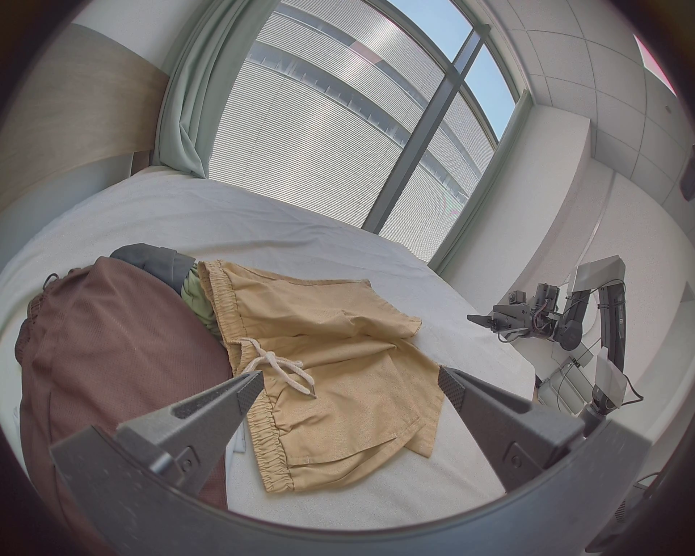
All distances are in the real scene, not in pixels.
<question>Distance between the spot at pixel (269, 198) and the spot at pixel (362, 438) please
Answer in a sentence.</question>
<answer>From the spot at pixel (269, 198) to the spot at pixel (362, 438) it is 1118 mm.</answer>
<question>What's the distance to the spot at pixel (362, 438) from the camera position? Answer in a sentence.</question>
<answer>The spot at pixel (362, 438) appears at a camera distance of 195 mm.</answer>
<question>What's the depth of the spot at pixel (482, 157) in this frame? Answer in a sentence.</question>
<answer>The estimated depth of the spot at pixel (482, 157) from the camera is 1519 mm.</answer>
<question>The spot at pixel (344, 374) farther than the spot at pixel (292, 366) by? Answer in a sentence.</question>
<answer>The range offset of the spot at pixel (344, 374) beyond the spot at pixel (292, 366) is 56 mm.</answer>
